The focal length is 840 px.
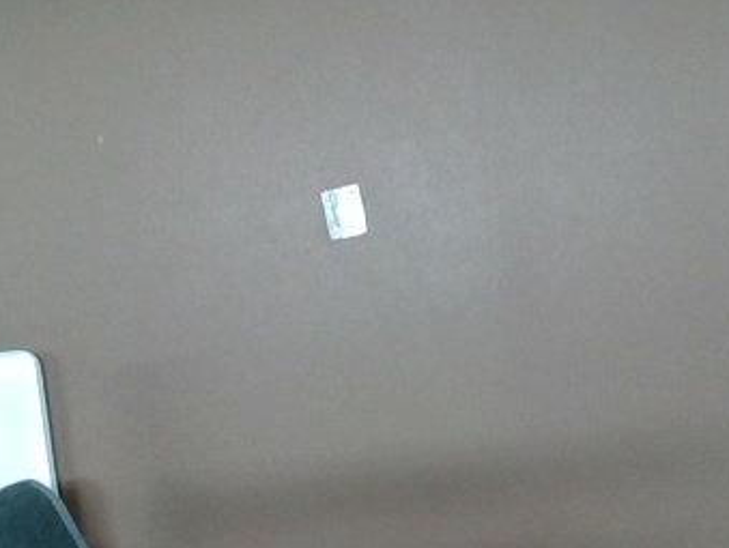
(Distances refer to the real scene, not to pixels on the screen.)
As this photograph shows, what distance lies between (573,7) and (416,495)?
1.041 feet

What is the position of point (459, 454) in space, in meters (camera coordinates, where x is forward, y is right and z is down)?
(0.518, 0.060, 0.115)

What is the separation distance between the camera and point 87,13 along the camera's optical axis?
542mm

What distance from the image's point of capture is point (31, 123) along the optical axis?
542 mm

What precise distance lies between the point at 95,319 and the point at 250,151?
0.476 feet

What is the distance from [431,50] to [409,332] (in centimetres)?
17.4

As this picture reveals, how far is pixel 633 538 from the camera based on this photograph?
51.0 centimetres

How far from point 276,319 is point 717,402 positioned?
282 mm

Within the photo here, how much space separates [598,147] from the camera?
0.52 metres

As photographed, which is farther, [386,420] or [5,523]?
[386,420]

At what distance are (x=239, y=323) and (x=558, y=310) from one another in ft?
0.66

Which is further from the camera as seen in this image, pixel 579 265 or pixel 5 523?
pixel 579 265

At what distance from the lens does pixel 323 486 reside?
522 millimetres

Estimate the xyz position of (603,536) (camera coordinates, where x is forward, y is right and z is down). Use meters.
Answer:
(0.511, 0.152, 0.167)

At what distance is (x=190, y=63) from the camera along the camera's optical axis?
1.764 feet

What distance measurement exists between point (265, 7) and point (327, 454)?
0.28m

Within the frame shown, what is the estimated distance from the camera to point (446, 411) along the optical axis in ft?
1.71

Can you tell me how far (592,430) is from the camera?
20.25 inches

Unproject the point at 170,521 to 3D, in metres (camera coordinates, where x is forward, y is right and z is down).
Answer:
(0.527, -0.125, 0.160)

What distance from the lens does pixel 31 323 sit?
53.7 centimetres
